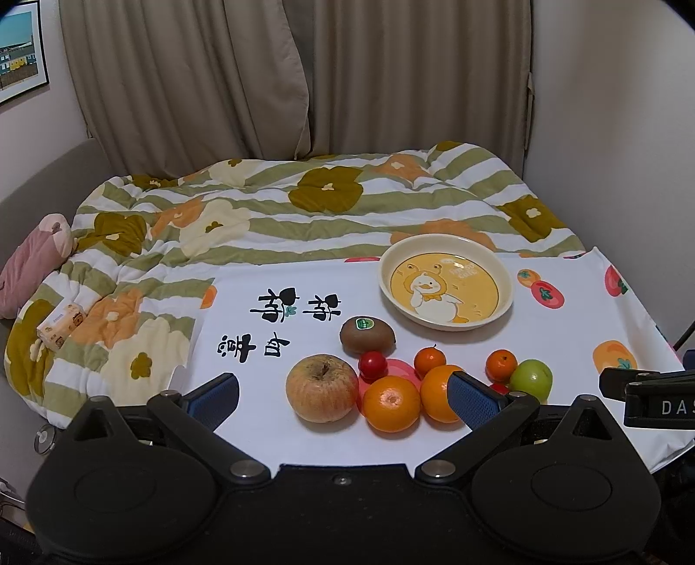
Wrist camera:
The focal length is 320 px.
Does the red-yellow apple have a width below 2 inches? no
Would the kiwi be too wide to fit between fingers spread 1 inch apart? yes
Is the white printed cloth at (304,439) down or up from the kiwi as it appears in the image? down
